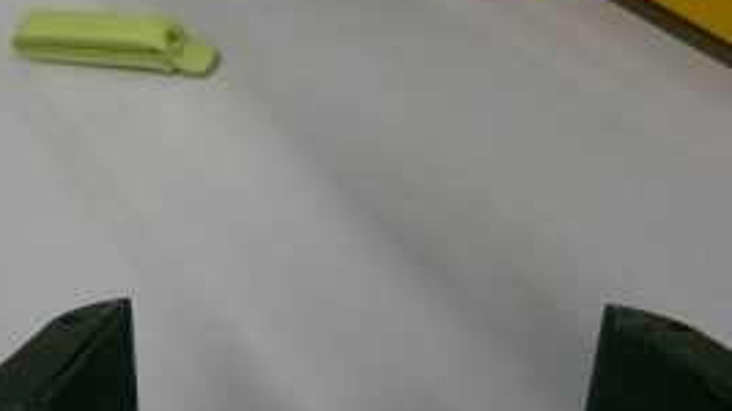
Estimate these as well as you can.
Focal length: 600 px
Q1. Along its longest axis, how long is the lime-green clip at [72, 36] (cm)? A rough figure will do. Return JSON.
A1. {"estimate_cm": 6}

